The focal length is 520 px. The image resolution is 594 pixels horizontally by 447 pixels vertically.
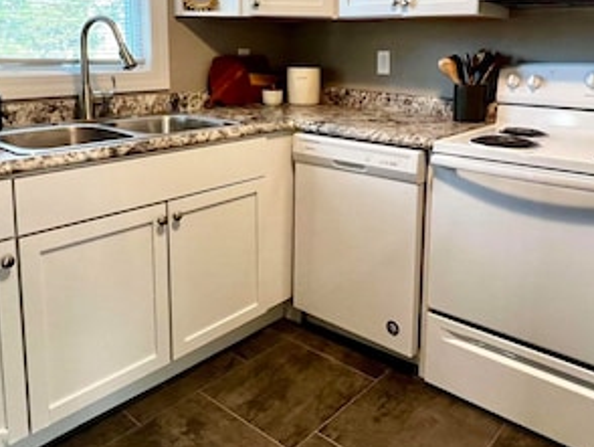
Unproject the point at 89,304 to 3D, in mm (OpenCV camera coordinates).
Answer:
(-619, 218, 1736)

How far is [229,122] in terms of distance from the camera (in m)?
2.11

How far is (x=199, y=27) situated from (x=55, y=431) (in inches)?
67.0

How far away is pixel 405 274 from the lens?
196 centimetres

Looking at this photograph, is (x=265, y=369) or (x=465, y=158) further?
(x=265, y=369)

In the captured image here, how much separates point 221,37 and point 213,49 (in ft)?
0.26

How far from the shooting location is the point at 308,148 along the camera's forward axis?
2.12 m

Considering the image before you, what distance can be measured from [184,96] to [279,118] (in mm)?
561

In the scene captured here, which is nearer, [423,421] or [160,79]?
[423,421]

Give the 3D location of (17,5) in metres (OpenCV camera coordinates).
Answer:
(-1.04, -0.83, 1.93)

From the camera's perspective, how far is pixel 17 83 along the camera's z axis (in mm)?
1960

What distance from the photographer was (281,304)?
2.46 m

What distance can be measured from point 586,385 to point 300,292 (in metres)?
1.14

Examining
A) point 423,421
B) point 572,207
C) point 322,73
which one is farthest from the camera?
point 322,73

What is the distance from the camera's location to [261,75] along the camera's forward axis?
8.73 feet

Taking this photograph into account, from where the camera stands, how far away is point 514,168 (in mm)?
1558

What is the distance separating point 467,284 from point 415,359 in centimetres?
42

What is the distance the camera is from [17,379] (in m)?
1.64

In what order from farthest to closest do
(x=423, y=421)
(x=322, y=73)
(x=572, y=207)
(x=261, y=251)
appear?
(x=322, y=73), (x=261, y=251), (x=423, y=421), (x=572, y=207)

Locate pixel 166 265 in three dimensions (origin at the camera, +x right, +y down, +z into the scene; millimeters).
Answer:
(-436, 119, 1906)

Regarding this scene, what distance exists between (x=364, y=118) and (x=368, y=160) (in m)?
0.40

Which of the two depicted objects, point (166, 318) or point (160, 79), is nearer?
point (166, 318)

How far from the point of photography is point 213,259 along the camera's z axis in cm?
205
